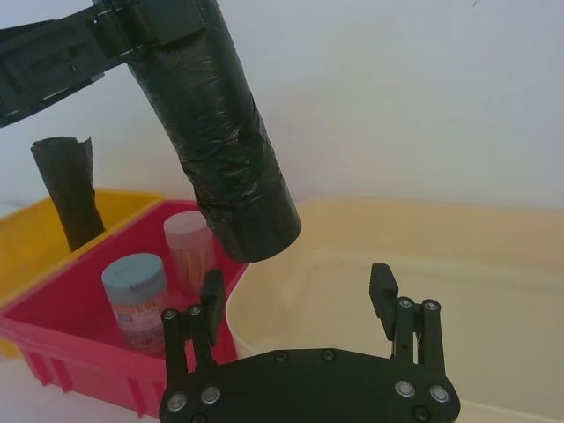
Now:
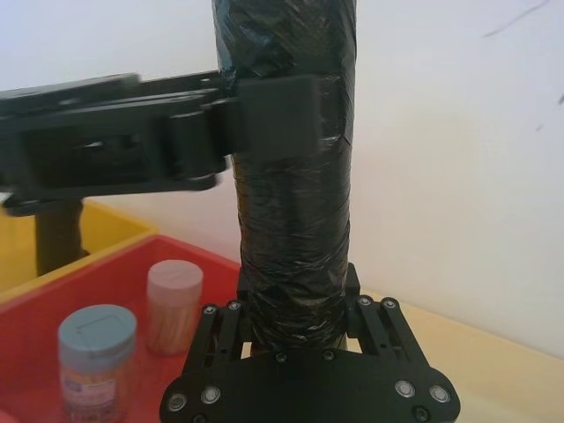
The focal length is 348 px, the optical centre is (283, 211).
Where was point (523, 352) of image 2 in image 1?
[505, 213]
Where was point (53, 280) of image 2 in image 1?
[86, 250]
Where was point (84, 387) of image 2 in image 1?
[134, 316]
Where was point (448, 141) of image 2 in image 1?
[393, 39]
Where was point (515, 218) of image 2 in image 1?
[471, 94]
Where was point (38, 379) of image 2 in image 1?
[100, 329]
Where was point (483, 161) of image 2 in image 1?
[429, 48]
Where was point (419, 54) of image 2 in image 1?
out of view
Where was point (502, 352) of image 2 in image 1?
[487, 218]
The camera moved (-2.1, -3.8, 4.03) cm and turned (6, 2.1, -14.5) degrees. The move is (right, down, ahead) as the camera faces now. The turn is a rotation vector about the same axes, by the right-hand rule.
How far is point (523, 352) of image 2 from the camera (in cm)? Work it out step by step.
In image 1: (505, 213)
Lens distortion: small
Corrected for the turn = (505, 213) rotated by (-6, -2.1, 14.5) degrees = (479, 302)
Shift in y = 302 - 352 = -50 px
Pixels from centre = 302 - 211 = 91 px
Depth = (focal length · move down - pixels from centre · move ahead) / shift = (348 · (-3.8) - 91 · 4.03) / (-50) = (-1322.4 - 366.73) / (-50) = -1689.13 / (-50) = 33.8 cm
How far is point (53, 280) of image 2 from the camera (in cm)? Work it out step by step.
In image 1: (86, 250)
Lens distortion: small
Corrected for the turn = (86, 250) rotated by (-6, -2.1, 14.5) degrees = (59, 234)
Shift in y = 234 - 280 = -46 px
Pixels from centre = 234 - 211 = 23 px
Depth = (focal length · move down - pixels from centre · move ahead) / shift = (348 · (-3.8) - 23 · 4.03) / (-46) = (-1322.4 - 92.69) / (-46) = -1415.09 / (-46) = 30.8 cm
